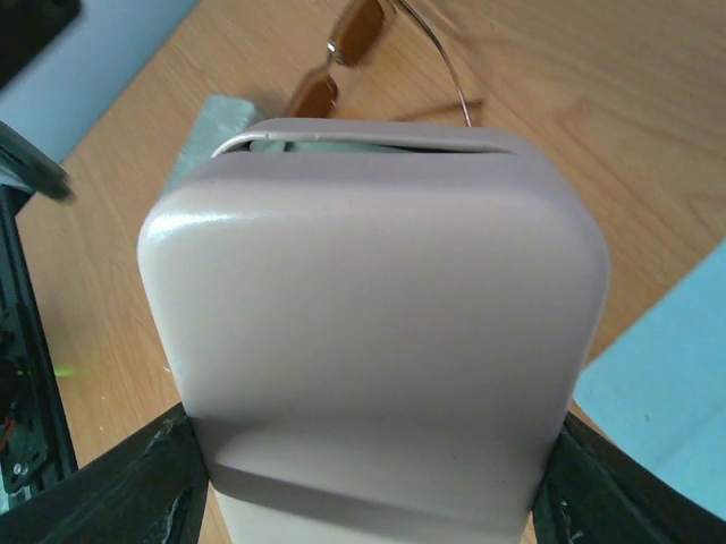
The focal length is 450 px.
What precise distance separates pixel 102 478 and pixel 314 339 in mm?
36

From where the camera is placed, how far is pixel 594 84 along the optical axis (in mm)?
283

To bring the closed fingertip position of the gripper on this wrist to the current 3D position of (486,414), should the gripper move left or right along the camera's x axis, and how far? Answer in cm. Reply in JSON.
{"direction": "right", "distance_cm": 1.8}

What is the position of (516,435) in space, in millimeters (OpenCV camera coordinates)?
(25, 27, 73)

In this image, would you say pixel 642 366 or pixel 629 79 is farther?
pixel 629 79

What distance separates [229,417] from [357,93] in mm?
340

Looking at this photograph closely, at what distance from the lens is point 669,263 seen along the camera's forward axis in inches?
9.50

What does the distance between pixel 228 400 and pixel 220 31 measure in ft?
1.655

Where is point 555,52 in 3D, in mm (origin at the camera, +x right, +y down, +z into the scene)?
(132, -149, 301)

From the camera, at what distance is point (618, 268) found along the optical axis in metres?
0.252

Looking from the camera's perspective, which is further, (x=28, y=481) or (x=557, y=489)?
(x=28, y=481)

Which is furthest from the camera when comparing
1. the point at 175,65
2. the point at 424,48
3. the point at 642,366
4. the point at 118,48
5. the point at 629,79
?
the point at 118,48

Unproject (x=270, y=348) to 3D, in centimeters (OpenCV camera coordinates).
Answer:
(-1.4, 1.2, 6.9)

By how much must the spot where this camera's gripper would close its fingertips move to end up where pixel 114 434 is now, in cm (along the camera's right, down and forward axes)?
(-22.6, 11.6, 30.1)

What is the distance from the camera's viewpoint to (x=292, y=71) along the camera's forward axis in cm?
40.9

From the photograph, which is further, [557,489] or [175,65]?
[175,65]

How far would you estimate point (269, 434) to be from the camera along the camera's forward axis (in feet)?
0.261

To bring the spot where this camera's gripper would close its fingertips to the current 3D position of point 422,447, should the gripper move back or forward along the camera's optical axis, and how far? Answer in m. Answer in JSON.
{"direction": "back", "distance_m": 0.020}

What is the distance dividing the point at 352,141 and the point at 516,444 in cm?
5.8

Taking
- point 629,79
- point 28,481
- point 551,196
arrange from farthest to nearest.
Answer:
point 28,481 > point 629,79 > point 551,196

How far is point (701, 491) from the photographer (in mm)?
213

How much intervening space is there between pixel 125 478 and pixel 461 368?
5.3cm

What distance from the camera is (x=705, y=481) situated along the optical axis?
0.213 meters

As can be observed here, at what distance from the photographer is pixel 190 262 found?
63 mm

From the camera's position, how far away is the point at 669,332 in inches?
9.19

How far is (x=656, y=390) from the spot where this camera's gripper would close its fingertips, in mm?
205
